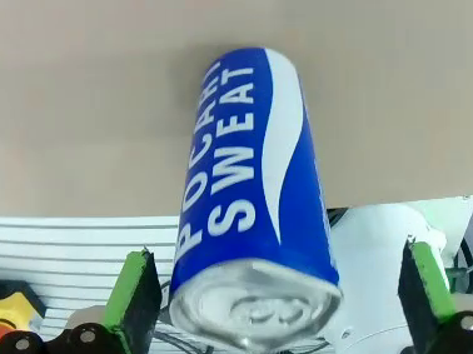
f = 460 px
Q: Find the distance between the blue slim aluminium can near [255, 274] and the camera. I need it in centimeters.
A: ~11.2 cm.
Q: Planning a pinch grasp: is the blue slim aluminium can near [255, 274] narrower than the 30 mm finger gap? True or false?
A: False.
